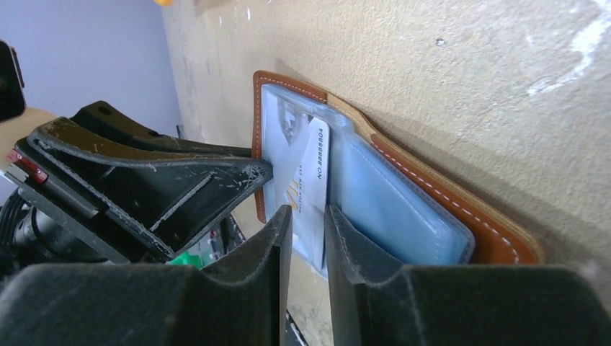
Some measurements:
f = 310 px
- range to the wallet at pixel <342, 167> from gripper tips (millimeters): 33
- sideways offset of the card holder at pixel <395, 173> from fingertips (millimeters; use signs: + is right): 29
